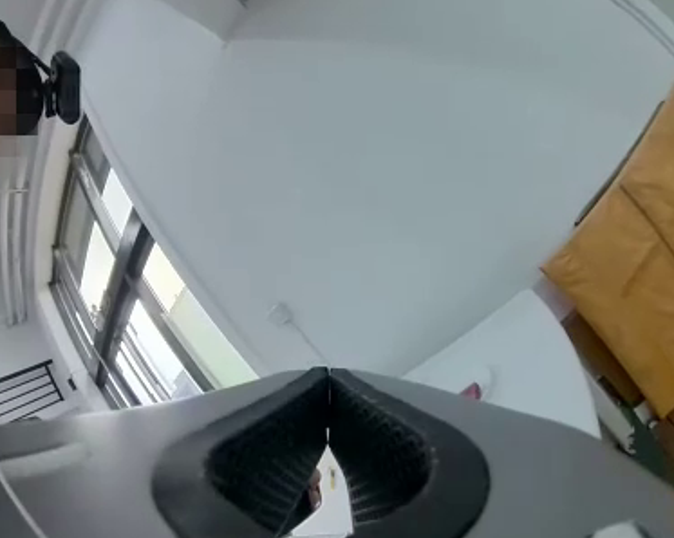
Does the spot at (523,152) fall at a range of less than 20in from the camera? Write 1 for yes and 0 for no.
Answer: 0
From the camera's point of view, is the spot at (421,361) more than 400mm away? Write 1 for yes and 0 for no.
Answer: 1
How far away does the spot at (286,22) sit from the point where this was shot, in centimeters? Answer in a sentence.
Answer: The spot at (286,22) is at a depth of 85.1cm.
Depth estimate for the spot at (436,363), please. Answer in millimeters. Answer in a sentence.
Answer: The spot at (436,363) appears at a camera distance of 772mm.
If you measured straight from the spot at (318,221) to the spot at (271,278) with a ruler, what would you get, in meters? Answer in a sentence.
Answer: As the crow flies, the spot at (318,221) to the spot at (271,278) is 0.330m.
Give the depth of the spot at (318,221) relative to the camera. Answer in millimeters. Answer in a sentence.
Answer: The estimated depth of the spot at (318,221) from the camera is 1000mm.
